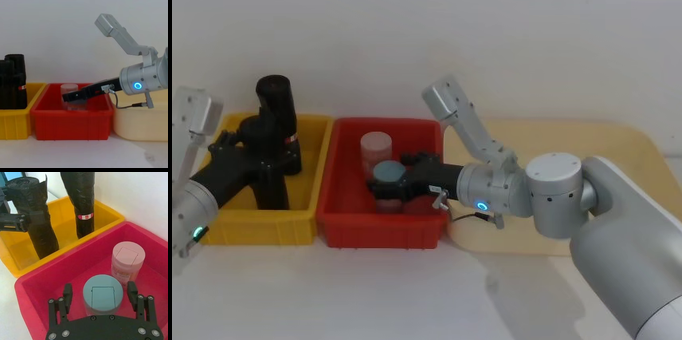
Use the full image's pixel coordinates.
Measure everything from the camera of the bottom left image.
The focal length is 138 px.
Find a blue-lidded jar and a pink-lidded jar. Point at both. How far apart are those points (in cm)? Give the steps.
Blue-lidded jar: at (103, 295), depth ≈ 16.2 cm
Pink-lidded jar: at (128, 258), depth ≈ 20.1 cm
Difference across the image ≈ 5.8 cm
Depth difference = 20.1 - 16.2 = 3.9 cm
Distance = √(difference across the image² + depth difference²) = √(5.8² + 3.9²) = 7.0 cm
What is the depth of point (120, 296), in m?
0.163
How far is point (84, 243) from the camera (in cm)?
24.4
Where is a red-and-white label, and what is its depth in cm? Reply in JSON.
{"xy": [85, 216], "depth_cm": 28.4}
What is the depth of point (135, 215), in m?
0.280
